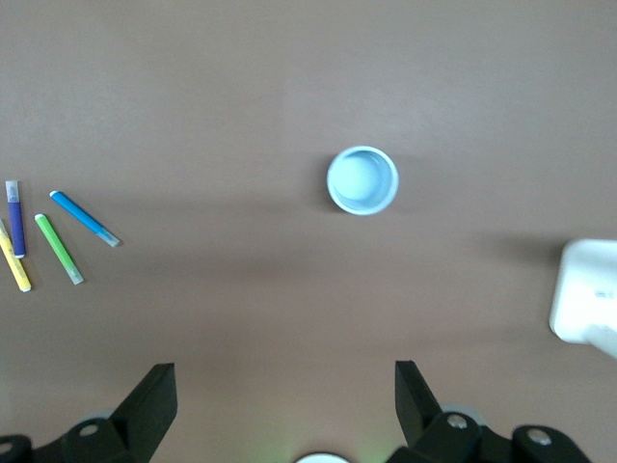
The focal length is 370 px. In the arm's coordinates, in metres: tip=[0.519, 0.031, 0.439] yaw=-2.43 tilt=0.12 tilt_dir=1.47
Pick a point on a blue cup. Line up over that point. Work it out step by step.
Blue cup: at (362, 176)
Going straight down, the gripper lands at: (325, 215)
Offset right in the picture: about 0.057 m
Offset up in the picture: about 0.063 m
Picture right, in the arm's axes = (cos(yaw), sin(yaw)) = (cos(-2.43), sin(-2.43)) = (-0.757, -0.653)
Picture up, in the arm's axes = (-sin(yaw), cos(yaw)) = (0.653, -0.757)
Move = offset right * picture right + offset up * picture up = 0.057 * (-0.757, -0.653) + 0.063 * (0.653, -0.757) = (-0.002, -0.085) m
New position = tip + move = (0.519, 0.031) + (-0.002, -0.085) = (0.517, -0.054) m
Length of the move = sqrt((-0.002)^2 + (-0.085)^2) = 0.085 m
Lined up to begin with (within 0.02 m)? 0.085 >= 0.02, so no
